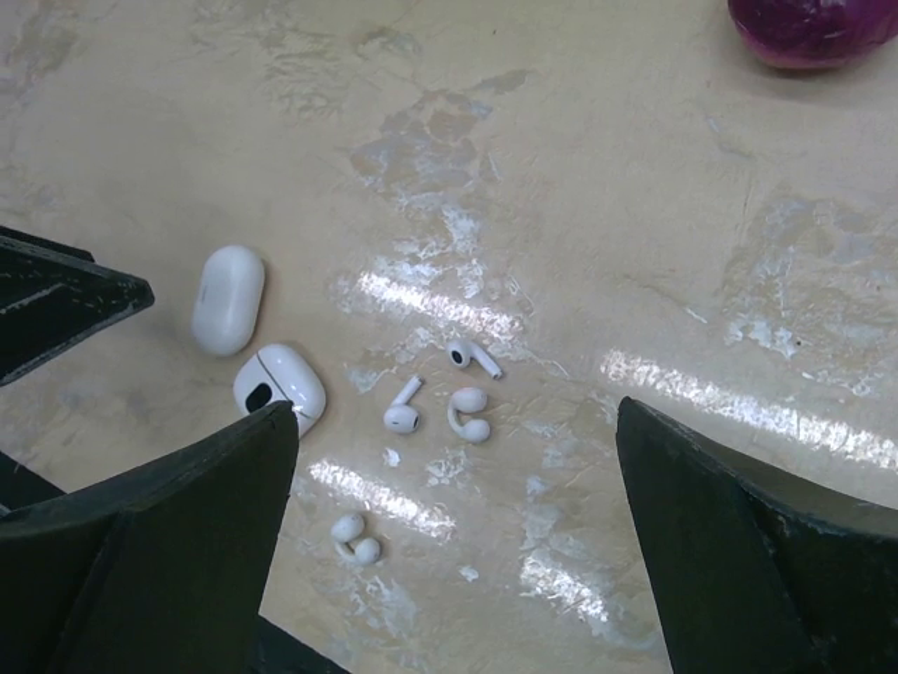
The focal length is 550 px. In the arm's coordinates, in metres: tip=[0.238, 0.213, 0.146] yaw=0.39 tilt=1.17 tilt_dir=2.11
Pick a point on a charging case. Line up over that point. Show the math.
Charging case: pixel (275, 372)
Where the gripper would land: (543, 449)
Error right in the image ≈ -0.140 m
Error up in the image ≈ 0.041 m
Image right, in the arm's axes = (cos(yaw), sin(yaw)) = (cos(0.39), sin(0.39)) = (0.925, 0.380)
Image up, in the arm's axes = (-sin(yaw), cos(yaw)) = (-0.380, 0.925)
Move = error right · image right + error up · image up = -0.140 · (0.925, 0.380) + 0.041 · (-0.380, 0.925) = (-0.145, -0.015) m
Goal = tip + move = (0.238, 0.213) + (-0.145, -0.015) = (0.093, 0.198) m
Distance to move = √((-0.145)² + (-0.015)²) = 0.146 m
Lined up to begin with (within 0.02 m)? 0.146 ≥ 0.02, so no
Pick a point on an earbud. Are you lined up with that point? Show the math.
Earbud: pixel (459, 350)
Where the gripper would land: (543, 449)
Error right in the image ≈ -0.038 m
Error up in the image ≈ 0.048 m
Image right, in the arm's axes = (cos(yaw), sin(yaw)) = (cos(0.39), sin(0.39)) = (0.925, 0.380)
Image up, in the arm's axes = (-sin(yaw), cos(yaw)) = (-0.380, 0.925)
Move = error right · image right + error up · image up = -0.038 · (0.925, 0.380) + 0.048 · (-0.380, 0.925) = (-0.053, 0.030) m
Goal = tip + move = (0.238, 0.213) + (-0.053, 0.030) = (0.185, 0.243) m
Distance to move = √((-0.053)² + 0.030²) = 0.061 m
Lined up (within 0.02 m)? 0.061 ≥ 0.02, so no
